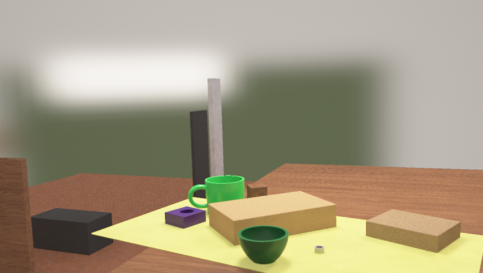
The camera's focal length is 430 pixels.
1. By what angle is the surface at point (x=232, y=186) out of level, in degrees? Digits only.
90
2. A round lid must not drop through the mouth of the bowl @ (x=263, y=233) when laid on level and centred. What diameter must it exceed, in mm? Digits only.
71
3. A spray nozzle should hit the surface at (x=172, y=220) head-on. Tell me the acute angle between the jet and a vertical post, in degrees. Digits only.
90
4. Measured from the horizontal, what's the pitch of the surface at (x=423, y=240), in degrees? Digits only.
90
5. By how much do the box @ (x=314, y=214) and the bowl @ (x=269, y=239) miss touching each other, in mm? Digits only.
39
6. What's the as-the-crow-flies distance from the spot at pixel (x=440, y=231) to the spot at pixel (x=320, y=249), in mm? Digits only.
199
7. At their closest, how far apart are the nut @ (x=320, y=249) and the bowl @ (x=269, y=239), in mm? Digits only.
53
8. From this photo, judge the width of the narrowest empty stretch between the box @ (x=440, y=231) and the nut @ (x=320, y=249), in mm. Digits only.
109
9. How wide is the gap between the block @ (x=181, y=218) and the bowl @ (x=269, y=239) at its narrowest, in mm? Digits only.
185
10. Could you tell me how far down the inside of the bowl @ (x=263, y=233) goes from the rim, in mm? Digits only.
38
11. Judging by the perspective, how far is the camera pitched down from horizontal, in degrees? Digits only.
6
